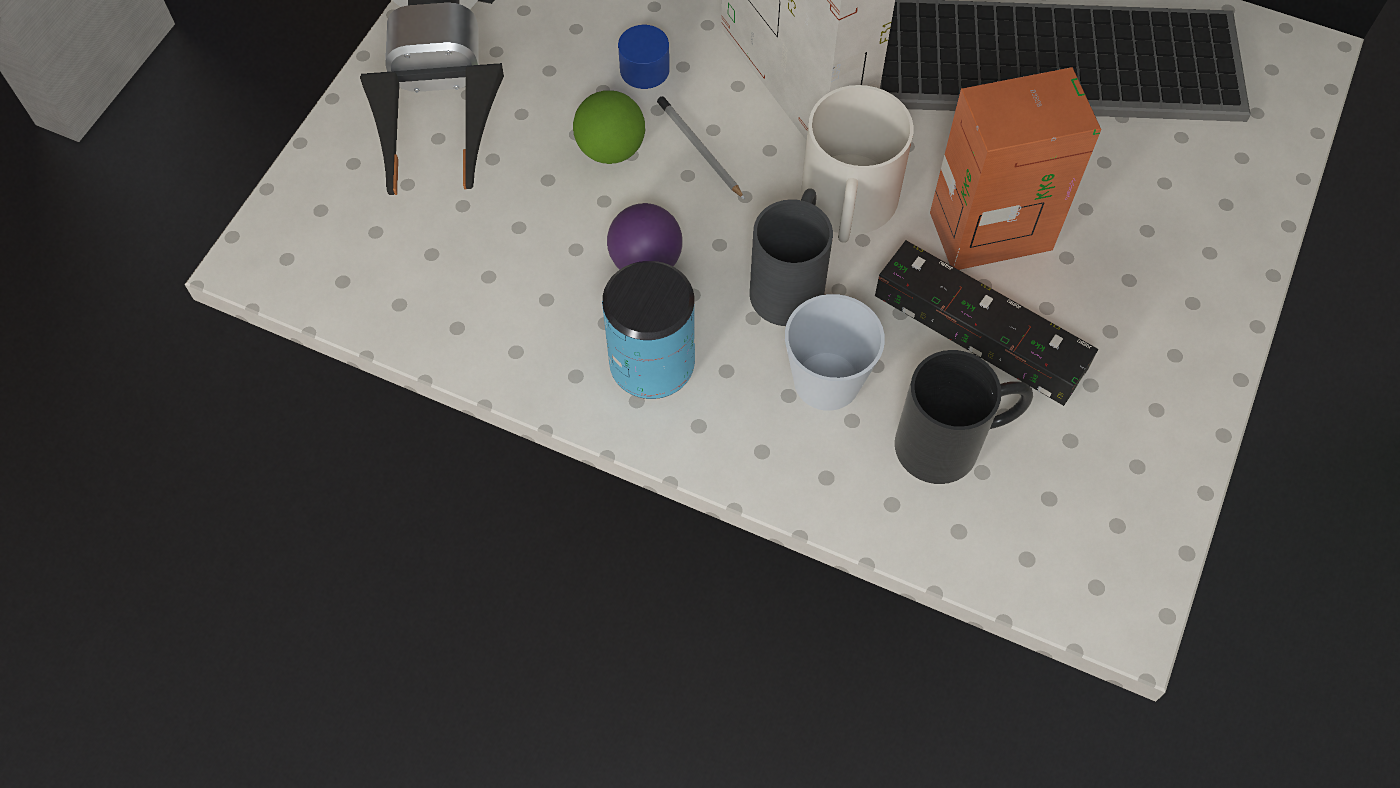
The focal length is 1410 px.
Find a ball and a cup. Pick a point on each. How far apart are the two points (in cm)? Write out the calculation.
Ball: at (609, 127), depth ≈ 127.1 cm
Cup: at (832, 349), depth ≈ 122.2 cm
Offset in the image plane ≈ 28.1 cm
Depth offset = 127.1 - 122.2 = 4.9 cm
Total distance = sqrt(offset in the image plane^2 + depth offset^2) = sqrt(28.1^2 + 4.9^2) = 28.5 cm
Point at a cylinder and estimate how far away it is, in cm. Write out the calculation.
Location: (644, 56)
Edge pixels: (642, 25), (645, 88)
Size in pixels = sqrt((645 - 642)^2 + (88 - 25)^2) = 63 px
Physical size ≈ 5.9 cm
Distance from the camera = focal length * physical size / size in pixels = 1410 * 5.9 / 63 = 132.0 cm
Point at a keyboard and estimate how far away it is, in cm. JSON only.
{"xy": [1086, 38], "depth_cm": 137.8}
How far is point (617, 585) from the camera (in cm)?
212.8
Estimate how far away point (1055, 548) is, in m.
1.15
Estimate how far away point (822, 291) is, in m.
1.23
